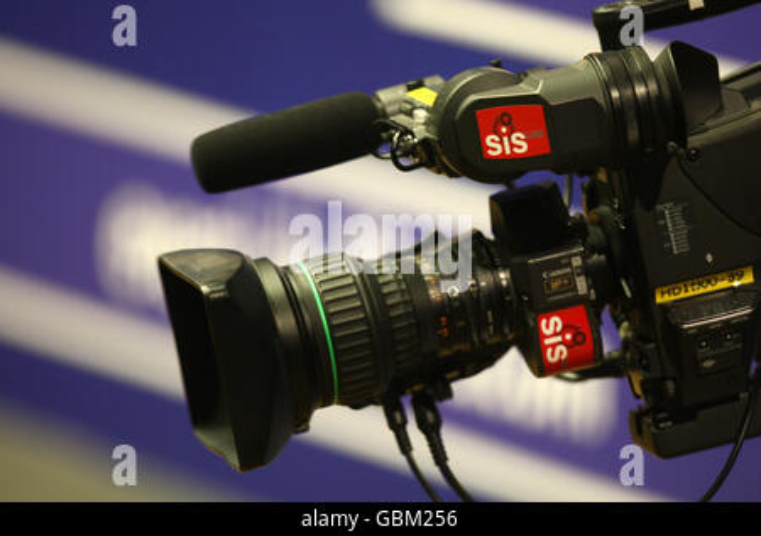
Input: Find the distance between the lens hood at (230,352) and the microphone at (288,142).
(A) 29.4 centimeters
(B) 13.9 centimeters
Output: (B) 13.9 centimeters
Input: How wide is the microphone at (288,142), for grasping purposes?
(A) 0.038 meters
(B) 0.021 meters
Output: (A) 0.038 meters
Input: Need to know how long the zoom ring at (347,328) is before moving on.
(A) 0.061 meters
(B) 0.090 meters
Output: (B) 0.090 meters
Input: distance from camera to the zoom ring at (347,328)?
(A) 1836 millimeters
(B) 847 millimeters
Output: (B) 847 millimeters
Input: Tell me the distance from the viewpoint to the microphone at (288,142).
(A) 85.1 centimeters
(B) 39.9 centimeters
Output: (A) 85.1 centimeters
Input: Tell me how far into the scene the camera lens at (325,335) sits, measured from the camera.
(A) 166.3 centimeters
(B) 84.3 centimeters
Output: (B) 84.3 centimeters
